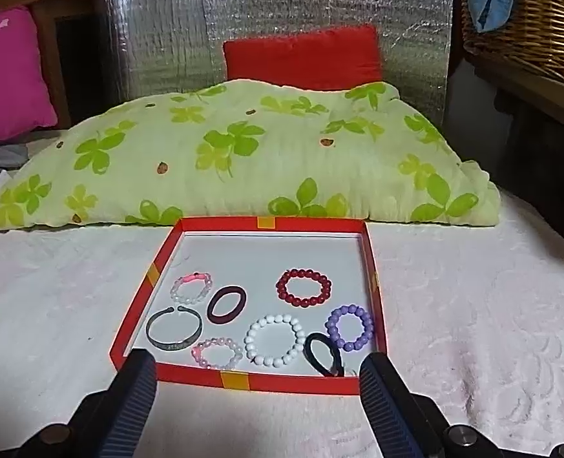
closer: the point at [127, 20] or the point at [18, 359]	point at [18, 359]
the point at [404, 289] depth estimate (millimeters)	475
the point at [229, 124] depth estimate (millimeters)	655
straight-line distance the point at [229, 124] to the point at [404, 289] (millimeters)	391
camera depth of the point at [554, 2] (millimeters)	504
